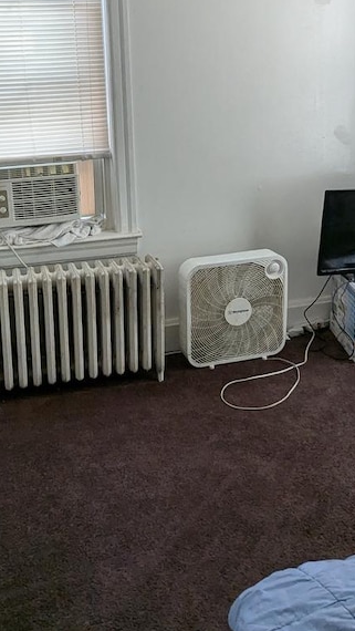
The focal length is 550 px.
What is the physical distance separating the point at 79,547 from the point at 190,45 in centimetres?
216

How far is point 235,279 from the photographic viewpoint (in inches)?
110

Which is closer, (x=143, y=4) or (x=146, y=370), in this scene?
(x=143, y=4)

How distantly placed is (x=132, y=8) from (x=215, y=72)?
1.75 ft

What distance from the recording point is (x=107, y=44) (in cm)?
237

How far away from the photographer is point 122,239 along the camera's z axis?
2.73 metres

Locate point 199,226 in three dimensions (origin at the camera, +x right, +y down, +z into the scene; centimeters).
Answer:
(12, -48, 291)

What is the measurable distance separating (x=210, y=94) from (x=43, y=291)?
4.23 ft

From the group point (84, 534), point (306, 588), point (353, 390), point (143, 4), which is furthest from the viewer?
point (353, 390)

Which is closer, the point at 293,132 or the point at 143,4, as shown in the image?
the point at 143,4

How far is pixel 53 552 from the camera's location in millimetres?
1907

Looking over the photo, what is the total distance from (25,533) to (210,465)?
0.72m

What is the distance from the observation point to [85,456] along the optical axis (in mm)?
2324

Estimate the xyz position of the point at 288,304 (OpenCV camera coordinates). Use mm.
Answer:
(619, -86, 3245)

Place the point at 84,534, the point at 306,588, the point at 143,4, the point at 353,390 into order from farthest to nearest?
the point at 353,390, the point at 143,4, the point at 84,534, the point at 306,588

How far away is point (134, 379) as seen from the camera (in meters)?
2.86

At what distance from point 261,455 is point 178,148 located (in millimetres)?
1444

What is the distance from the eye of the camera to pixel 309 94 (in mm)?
2840

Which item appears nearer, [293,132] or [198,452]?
[198,452]

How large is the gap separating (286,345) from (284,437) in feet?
2.67

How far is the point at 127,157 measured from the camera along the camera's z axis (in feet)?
8.56

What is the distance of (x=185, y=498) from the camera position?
2.14 meters

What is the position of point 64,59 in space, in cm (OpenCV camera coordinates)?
(-53, -121, 237)
